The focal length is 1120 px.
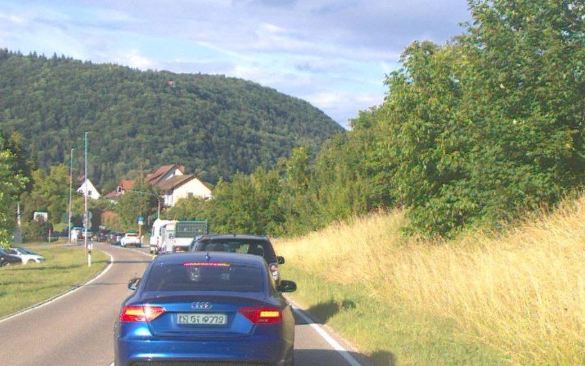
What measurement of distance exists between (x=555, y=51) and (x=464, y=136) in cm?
360

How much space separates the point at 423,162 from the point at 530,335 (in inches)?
874

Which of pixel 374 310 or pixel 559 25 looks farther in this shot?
pixel 559 25

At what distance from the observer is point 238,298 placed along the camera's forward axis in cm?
1045

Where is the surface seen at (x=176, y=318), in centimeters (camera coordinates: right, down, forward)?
(-106, 118, 1018)

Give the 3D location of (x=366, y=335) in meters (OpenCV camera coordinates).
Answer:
(1.12, 2.20, 16.82)

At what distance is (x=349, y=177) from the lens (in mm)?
64008

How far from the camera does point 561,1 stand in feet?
87.6

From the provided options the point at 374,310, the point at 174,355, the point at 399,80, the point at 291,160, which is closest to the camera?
the point at 174,355

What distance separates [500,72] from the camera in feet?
90.6

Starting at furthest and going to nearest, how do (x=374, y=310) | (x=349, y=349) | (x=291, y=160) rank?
(x=291, y=160), (x=374, y=310), (x=349, y=349)

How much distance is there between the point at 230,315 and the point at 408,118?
25573 mm

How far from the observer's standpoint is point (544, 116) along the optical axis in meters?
27.1

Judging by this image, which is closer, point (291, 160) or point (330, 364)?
point (330, 364)

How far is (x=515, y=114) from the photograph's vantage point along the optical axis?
2882 cm

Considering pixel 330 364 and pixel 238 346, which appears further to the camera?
pixel 330 364

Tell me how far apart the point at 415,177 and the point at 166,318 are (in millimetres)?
26159

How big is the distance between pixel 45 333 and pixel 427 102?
18.2 m

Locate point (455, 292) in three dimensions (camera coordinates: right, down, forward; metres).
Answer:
(2.88, 1.83, 19.63)

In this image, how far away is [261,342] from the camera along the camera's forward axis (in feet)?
34.1

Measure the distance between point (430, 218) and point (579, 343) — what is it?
23235mm

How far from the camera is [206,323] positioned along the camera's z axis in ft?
34.6

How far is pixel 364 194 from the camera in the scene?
189 ft
